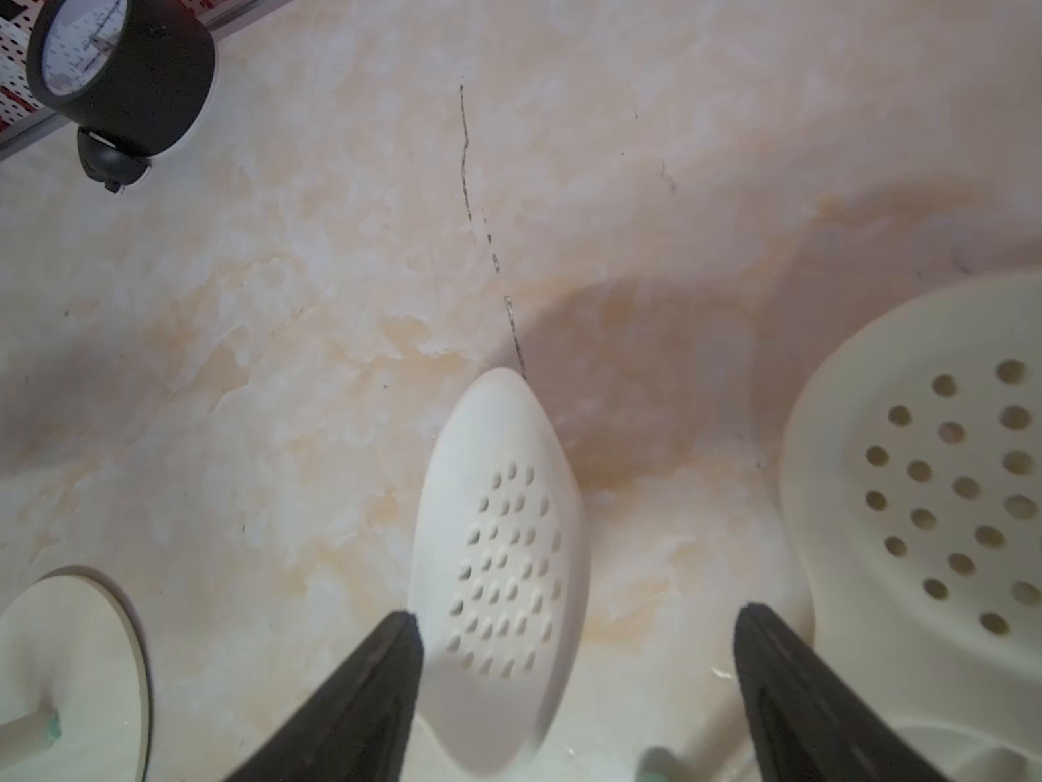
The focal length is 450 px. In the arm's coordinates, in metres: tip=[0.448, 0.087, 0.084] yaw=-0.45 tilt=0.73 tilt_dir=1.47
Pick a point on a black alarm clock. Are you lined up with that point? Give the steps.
Black alarm clock: pixel (120, 59)
Spot straight below the gripper: (632, 584)
Gap right in the image ≈ -0.256 m
Gap up in the image ≈ 0.236 m
Image right, in the arm's axes = (cos(yaw), sin(yaw)) = (cos(-0.45), sin(-0.45)) = (0.900, -0.435)
Image up, in the arm's axes = (-sin(yaw), cos(yaw)) = (0.435, 0.900)
Move = gap right × image right + gap up × image up = -0.256 × (0.900, -0.435) + 0.236 × (0.435, 0.900) = (-0.128, 0.324) m
Target = tip + move = (0.448, 0.087) + (-0.128, 0.324) = (0.320, 0.411) m
Length of the move = √((-0.128)² + 0.324²) = 0.348 m
Lined up (within 0.02 m)? 0.348 ≥ 0.02, so no
